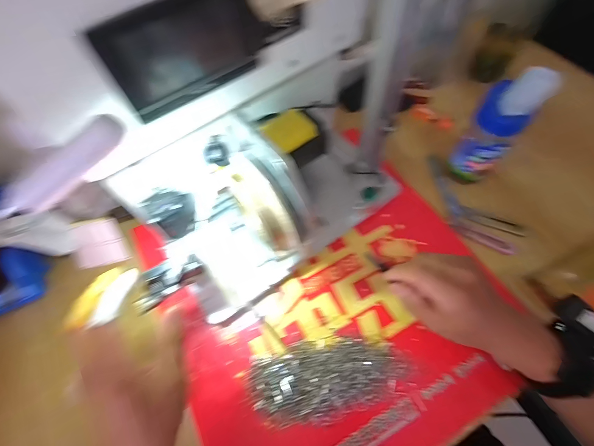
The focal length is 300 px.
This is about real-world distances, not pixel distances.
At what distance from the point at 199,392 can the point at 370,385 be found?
0.211 m

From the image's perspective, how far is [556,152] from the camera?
18.60 inches

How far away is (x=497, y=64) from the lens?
600 millimetres

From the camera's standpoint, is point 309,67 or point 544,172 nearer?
point 309,67

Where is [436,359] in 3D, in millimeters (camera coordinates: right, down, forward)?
(177, 173, 376)

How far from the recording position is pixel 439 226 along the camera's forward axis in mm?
462

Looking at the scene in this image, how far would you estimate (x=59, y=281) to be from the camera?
44.4cm

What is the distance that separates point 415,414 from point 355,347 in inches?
3.82

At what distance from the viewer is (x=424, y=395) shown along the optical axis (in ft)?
1.175

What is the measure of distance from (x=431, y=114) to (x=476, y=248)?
0.272m

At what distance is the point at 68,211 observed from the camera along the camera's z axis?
41.3cm

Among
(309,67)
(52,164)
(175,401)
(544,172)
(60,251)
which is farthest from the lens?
(544,172)

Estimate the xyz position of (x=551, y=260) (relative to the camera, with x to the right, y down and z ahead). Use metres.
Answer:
(0.349, 0.052, 0.410)

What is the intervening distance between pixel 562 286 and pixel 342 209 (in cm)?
30.3

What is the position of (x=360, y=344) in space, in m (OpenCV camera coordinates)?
(0.084, 0.159, 0.387)

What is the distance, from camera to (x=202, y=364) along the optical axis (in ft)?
1.257

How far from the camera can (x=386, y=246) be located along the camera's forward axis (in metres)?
0.452

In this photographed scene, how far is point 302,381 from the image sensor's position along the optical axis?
0.362m

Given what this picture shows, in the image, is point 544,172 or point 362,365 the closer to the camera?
point 362,365

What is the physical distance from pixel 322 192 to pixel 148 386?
33.3 cm

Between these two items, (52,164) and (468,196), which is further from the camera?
(468,196)

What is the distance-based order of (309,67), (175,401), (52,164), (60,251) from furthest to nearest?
(60,251) > (309,67) > (175,401) > (52,164)

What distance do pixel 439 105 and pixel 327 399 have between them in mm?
542
